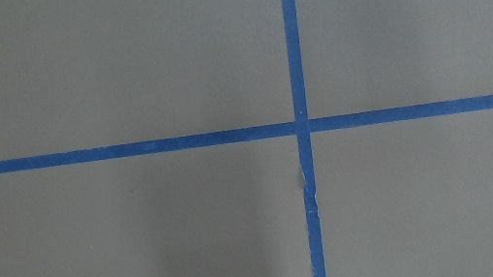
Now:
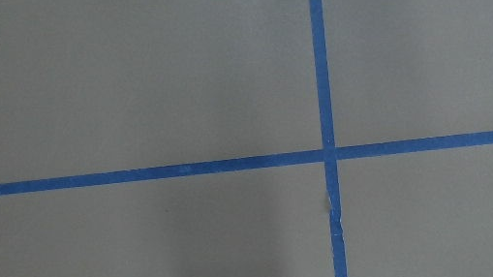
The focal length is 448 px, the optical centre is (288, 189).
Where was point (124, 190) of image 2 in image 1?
[87, 170]
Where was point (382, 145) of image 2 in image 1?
[357, 116]
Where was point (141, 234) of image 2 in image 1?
[107, 216]
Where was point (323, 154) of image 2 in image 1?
[294, 127]
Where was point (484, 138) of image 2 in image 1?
[466, 106]
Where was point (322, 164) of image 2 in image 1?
[294, 137]
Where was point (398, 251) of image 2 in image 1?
[376, 227]
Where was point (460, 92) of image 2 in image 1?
[440, 57]
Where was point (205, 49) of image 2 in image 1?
[168, 17]
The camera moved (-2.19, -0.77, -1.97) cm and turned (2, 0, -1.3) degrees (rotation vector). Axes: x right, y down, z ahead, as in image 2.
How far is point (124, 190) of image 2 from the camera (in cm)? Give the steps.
Same point in image 1: (87, 170)
Lens distortion: small
With the camera's turn undone = (87, 170) rotated by (-2, 0, 1.3) degrees = (88, 181)
Shift in x = 88 - 124 = -36 px
Pixels from centre = 88 - 288 = -200 px
Depth = (focal length * move right - pixels from centre * move ahead) / shift = (448 * (-2.19) - (-200) * (-1.97)) / (-36) = (-981.12 - 394) / (-36) = -1375.12 / (-36) = 38.2 cm
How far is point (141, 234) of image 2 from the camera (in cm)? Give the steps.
Same point in image 1: (107, 216)
Lens distortion: small
With the camera's turn undone = (107, 216) rotated by (-2, 0, 1.3) degrees = (106, 228)
Shift in x = 106 - 141 = -35 px
Pixels from centre = 106 - 288 = -182 px
Depth = (focal length * move right - pixels from centre * move ahead) / shift = (448 * (-2.19) - (-182) * (-1.97)) / (-35) = (-981.12 - 358.54) / (-35) = -1339.66 / (-35) = 38.3 cm
